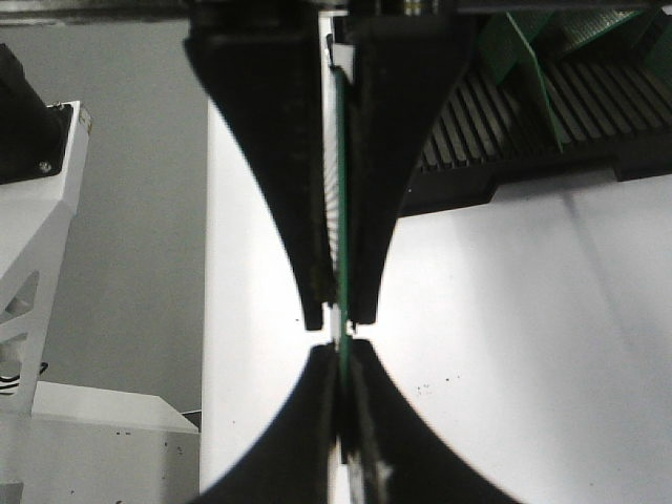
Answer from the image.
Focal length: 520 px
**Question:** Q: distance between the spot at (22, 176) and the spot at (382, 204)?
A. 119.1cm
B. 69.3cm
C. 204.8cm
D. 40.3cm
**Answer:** D

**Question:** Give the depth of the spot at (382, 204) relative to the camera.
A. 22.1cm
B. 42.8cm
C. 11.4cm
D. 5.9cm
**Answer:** C

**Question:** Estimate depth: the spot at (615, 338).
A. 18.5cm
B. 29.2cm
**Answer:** B

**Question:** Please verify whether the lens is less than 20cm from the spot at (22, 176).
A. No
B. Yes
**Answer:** A

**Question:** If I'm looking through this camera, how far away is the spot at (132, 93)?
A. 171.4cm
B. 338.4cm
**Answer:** A

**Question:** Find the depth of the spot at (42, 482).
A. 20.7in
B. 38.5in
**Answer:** A

